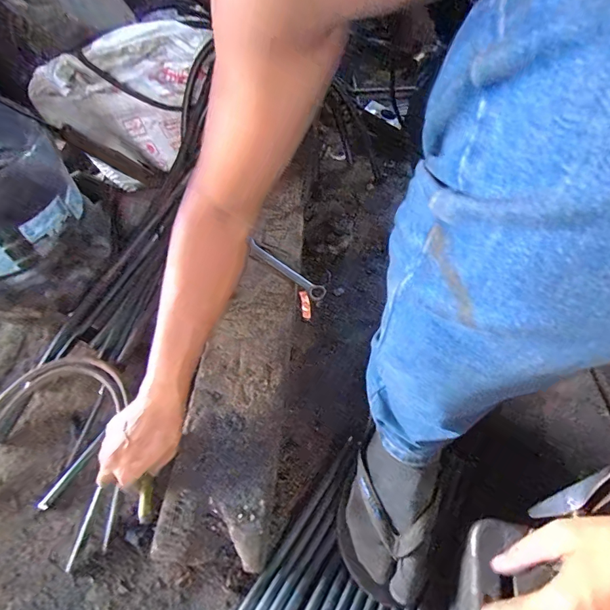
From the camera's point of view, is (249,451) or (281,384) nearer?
(249,451)

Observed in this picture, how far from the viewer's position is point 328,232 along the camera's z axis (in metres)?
0.735

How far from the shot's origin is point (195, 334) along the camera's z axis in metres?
0.428

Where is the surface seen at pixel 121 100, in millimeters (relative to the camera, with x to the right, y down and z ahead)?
(-359, -399, 773)

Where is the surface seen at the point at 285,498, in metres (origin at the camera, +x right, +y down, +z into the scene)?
(-0.024, 0.239, 0.490)

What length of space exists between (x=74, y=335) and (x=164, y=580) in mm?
371

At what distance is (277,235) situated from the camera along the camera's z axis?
679 millimetres

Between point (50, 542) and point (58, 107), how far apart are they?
75.1cm

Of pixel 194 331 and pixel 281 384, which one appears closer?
pixel 194 331

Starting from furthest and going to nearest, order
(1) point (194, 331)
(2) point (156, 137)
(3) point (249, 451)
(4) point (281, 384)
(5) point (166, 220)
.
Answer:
(2) point (156, 137)
(5) point (166, 220)
(4) point (281, 384)
(3) point (249, 451)
(1) point (194, 331)

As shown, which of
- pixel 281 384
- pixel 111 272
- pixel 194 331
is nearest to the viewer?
pixel 194 331

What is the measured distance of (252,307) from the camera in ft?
1.972

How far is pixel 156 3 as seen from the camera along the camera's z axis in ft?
3.480

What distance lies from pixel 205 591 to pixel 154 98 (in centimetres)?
83.3

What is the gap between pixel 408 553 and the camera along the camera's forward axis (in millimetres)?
414

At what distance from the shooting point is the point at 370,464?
18.18 inches

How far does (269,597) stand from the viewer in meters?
0.434

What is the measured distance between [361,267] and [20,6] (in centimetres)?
85.2

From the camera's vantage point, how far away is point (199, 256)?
0.399m

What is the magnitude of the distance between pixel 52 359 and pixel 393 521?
0.530 metres

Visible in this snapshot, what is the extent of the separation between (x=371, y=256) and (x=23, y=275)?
1.834ft

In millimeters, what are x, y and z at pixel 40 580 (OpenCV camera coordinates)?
(-308, 321, 461)
